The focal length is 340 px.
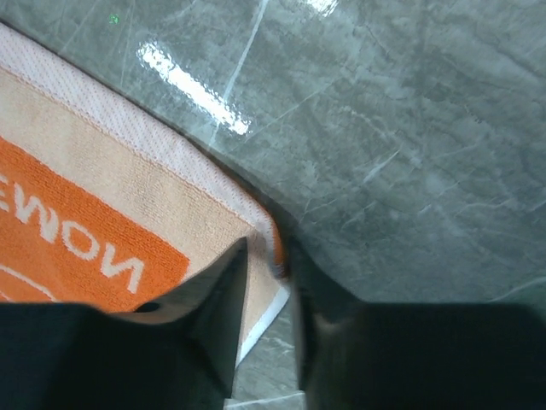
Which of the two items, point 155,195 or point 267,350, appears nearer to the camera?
point 155,195

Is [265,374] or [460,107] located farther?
[265,374]

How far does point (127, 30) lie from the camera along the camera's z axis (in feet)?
0.42

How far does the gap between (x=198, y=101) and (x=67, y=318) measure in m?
0.11

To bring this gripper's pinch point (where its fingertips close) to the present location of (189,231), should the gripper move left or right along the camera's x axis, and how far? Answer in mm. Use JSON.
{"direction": "left", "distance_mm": 39}

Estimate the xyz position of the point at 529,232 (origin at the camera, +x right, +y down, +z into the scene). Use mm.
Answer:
(92, 11, 123)

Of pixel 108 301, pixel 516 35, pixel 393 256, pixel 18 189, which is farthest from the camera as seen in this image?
pixel 108 301

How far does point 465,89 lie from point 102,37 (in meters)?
0.14

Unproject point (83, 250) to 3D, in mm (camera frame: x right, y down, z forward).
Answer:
(-109, 26, 185)

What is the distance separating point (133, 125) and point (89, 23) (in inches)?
1.66

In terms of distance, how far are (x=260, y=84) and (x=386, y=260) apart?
0.09m

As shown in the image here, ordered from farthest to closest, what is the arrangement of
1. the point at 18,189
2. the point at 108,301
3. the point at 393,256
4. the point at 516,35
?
the point at 108,301 > the point at 18,189 > the point at 393,256 > the point at 516,35

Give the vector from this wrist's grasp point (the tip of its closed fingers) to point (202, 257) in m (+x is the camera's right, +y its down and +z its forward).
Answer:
(-0.033, 0.009, 0.019)

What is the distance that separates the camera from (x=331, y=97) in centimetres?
12.1

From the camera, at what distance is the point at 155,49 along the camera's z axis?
13.0 centimetres

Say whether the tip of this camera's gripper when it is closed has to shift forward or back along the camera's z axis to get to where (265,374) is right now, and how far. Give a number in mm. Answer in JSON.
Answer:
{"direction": "forward", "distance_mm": 47}

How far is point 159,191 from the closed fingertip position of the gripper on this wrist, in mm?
58

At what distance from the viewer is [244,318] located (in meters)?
0.18

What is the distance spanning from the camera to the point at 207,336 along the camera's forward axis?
3.08 inches

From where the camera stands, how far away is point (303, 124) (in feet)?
0.42

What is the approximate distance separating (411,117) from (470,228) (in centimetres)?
4.9

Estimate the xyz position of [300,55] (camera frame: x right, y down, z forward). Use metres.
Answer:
(0.007, -0.052, 0.117)

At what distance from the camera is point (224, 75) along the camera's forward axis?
127 millimetres

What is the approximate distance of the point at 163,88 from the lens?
0.445 feet

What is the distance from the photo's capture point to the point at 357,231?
141 mm

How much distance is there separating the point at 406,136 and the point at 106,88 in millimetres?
125

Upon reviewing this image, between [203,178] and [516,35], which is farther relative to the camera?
[203,178]
